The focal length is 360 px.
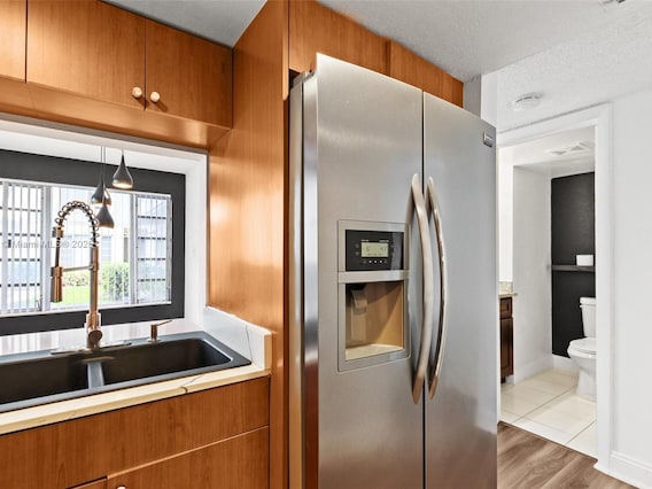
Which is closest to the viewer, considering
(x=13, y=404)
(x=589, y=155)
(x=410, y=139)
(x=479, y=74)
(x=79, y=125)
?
(x=13, y=404)

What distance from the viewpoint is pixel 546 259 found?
169 inches

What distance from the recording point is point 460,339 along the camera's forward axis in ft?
4.66

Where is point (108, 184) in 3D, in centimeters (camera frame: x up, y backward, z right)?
(32, -187, -115)

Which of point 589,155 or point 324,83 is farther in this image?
point 589,155

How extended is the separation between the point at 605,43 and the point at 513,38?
581 mm

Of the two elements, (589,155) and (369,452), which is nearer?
(369,452)

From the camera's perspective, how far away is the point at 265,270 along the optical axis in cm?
128

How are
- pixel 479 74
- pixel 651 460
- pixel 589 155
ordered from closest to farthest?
1. pixel 479 74
2. pixel 651 460
3. pixel 589 155

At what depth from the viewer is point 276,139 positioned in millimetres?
1231

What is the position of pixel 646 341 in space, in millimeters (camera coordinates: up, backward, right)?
(-572, -2202, 1888)

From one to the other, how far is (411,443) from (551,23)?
1.67 meters

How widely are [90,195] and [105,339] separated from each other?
742 mm

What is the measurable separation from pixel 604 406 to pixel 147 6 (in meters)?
3.23

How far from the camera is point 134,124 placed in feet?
4.91

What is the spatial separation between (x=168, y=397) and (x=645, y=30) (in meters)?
2.43

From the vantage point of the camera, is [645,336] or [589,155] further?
[589,155]

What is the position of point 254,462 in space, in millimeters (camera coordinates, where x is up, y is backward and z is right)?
(-739, -1222, -245)

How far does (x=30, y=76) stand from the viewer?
1.11 m

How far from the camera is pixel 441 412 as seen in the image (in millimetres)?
1334

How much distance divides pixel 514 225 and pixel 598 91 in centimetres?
182

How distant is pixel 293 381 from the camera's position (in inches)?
46.1

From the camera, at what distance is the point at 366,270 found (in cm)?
115
